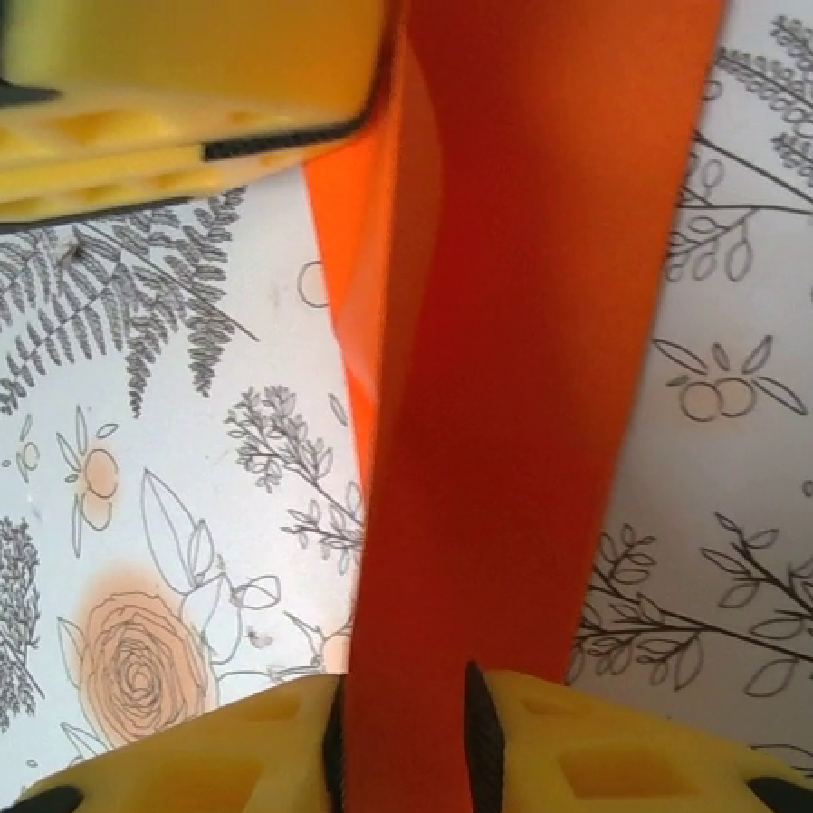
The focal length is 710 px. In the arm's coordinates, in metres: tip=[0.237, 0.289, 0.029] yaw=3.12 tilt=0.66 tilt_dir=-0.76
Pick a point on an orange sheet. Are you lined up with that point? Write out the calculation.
Orange sheet: pixel (495, 218)
Going straight down, the gripper lands at: (437, 684)
Error right in the image ≈ 0.010 m
Error up in the image ≈ 0.064 m
Image right, in the arm's axes = (cos(yaw), sin(yaw)) = (cos(3.12), sin(3.12)) = (-1.000, 0.022)
Image up, in the arm's axes = (-sin(yaw), cos(yaw)) = (-0.022, -1.000)
Move = error right · image right + error up · image up = 0.010 · (-1.000, 0.022) + 0.064 · (-0.022, -1.000) = (-0.011, -0.064) m
New position = tip + move = (0.237, 0.289) + (-0.011, -0.064) = (0.226, 0.225) m
Length of the move = √((-0.011)² + (-0.064)²) = 0.065 m
Lined up (within 0.02 m)? 0.065 ≥ 0.02, so no
